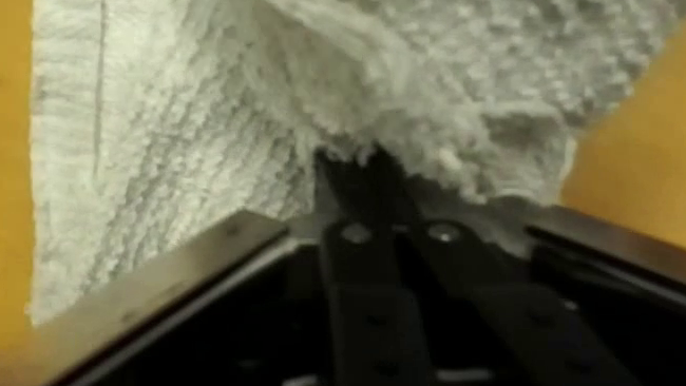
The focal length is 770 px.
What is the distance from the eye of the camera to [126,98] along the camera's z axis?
15.3 centimetres

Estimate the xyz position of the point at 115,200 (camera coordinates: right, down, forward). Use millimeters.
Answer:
(-47, 2, 156)

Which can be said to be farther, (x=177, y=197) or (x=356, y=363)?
(x=177, y=197)

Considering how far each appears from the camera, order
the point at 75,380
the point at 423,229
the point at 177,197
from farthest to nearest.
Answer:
the point at 177,197 → the point at 423,229 → the point at 75,380

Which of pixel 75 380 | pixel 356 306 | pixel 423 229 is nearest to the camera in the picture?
pixel 75 380

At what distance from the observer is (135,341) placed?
0.096 meters

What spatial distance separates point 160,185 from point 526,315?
0.078 m

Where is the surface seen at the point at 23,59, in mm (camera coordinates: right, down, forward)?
(-68, -28, 156)

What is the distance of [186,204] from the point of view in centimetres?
15.7

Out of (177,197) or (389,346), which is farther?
(177,197)

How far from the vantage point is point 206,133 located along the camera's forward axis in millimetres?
152

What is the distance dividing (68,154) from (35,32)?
0.026 meters

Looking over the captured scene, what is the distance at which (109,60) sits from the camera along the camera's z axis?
0.501 feet

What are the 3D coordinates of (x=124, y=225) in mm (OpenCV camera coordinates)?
(-45, 7, 157)

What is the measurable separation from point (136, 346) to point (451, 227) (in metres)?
0.059

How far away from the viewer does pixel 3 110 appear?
0.159 metres

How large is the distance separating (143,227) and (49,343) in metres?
0.066

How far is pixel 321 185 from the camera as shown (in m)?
0.155

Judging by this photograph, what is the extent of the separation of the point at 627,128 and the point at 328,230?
91mm

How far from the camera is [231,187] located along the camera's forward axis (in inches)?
6.16

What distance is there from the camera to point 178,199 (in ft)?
0.513

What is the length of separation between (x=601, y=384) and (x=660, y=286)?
0.031 m
